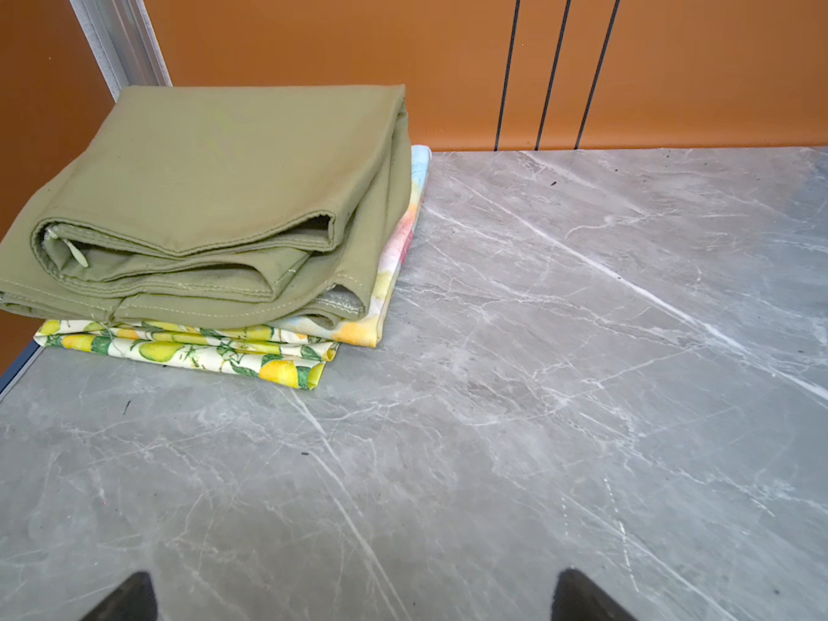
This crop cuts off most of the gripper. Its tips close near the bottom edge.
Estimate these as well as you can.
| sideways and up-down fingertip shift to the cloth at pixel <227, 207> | Left by 0.070 metres, up by 0.057 metres. |
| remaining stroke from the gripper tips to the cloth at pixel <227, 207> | 0.168 metres. |
